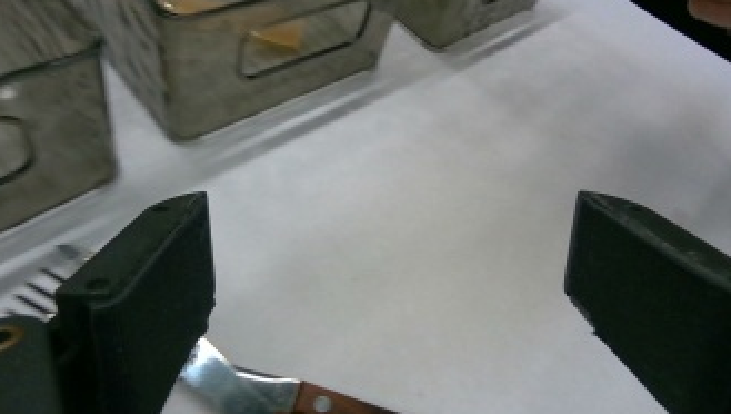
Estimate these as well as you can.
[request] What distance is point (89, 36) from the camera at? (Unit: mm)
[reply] Around 168 mm
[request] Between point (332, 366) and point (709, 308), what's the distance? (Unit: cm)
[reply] Around 15.5 cm
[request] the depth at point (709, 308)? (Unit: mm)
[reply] Around 68 mm
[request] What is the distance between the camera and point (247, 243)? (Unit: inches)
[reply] Around 8.7 in
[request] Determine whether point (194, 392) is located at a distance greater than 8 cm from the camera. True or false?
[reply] True
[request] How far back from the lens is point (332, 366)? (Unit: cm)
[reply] Around 20.1 cm
